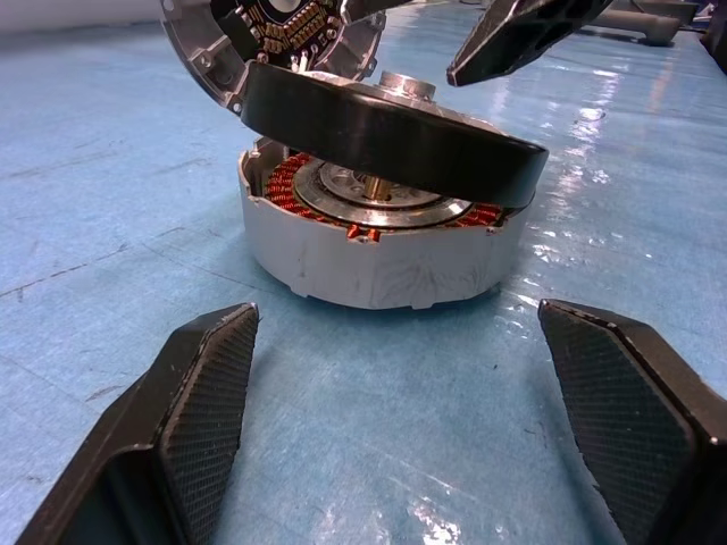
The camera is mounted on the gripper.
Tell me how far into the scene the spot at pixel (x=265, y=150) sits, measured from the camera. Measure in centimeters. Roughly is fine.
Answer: Approx. 14 cm
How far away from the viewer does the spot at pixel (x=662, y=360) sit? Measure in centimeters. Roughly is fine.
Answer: Approx. 7 cm
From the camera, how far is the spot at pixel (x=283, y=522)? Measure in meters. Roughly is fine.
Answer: Approx. 0.08 m
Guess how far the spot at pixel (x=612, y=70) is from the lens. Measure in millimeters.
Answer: Approx. 485 mm
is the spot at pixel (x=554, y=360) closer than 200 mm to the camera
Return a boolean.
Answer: True
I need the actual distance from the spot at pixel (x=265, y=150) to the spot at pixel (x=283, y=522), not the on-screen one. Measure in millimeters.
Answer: Approx. 106 mm
